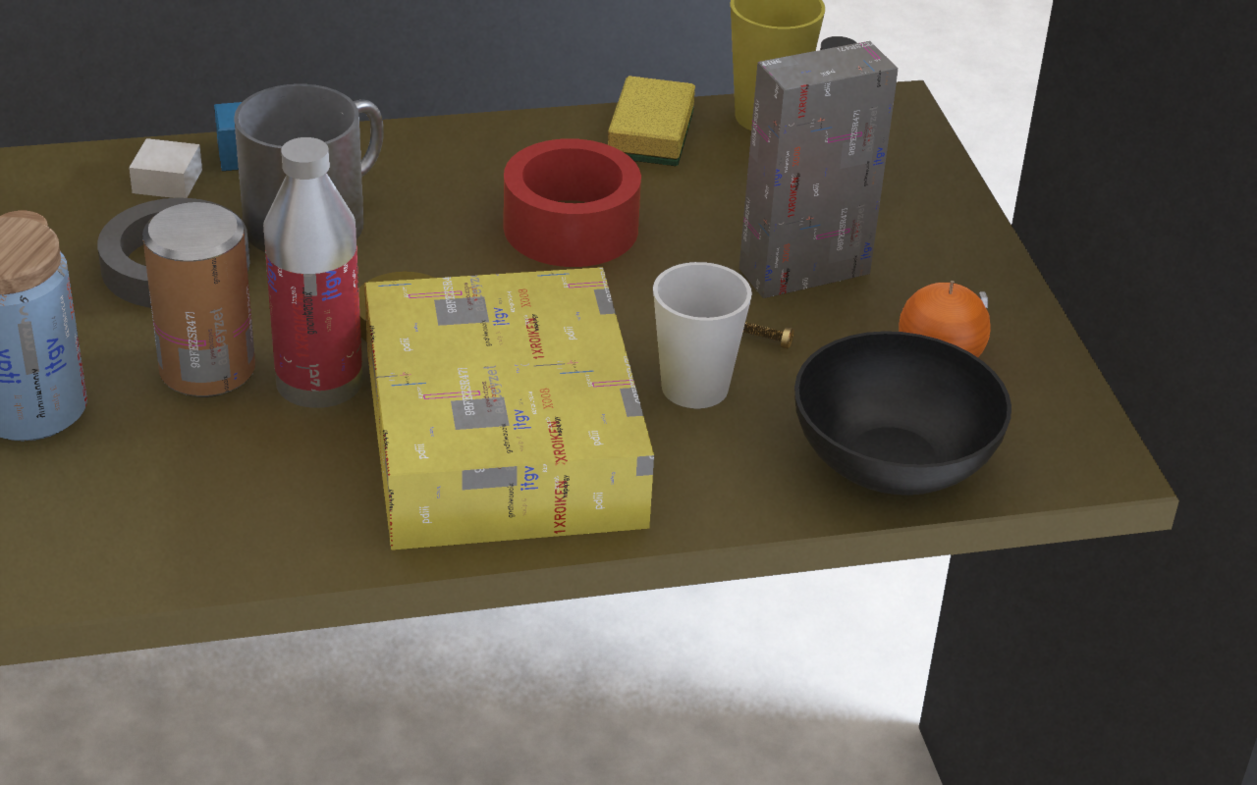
the bottle at column 312, row 282 compared to the sponge at column 652, row 120, nearer - the bottle
camera distance the point at column 1147, row 155 minus the can at column 199, row 298 - 0.27 m
more distant: the point at column 875, row 601 or the point at column 31, row 523 - the point at column 875, row 601
camera-to-bolt at column 771, row 334 distance - 1.54 m
depth reading for the point at column 1105, row 133 - 1.76 m
the point at column 609, row 597 camera distance - 2.56 m
